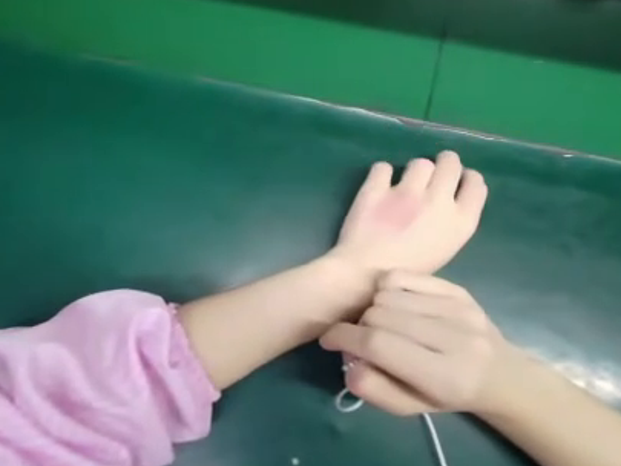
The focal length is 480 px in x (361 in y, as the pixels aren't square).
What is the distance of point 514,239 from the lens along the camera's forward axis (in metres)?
0.361

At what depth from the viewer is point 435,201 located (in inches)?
12.01

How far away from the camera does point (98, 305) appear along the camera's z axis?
27.5 centimetres

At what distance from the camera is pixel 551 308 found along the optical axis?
1.156 ft

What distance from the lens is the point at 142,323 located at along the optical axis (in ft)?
0.838

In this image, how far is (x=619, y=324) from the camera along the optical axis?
352mm

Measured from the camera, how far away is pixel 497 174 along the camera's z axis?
364mm

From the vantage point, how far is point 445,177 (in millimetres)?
320
